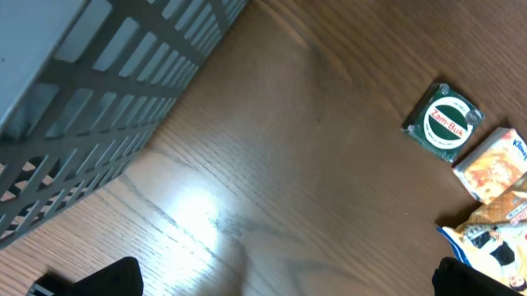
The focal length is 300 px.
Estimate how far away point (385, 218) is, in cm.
36.4
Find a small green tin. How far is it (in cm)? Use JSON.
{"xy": [442, 122], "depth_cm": 32.5}
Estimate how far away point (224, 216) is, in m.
0.356
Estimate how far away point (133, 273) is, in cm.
9.4
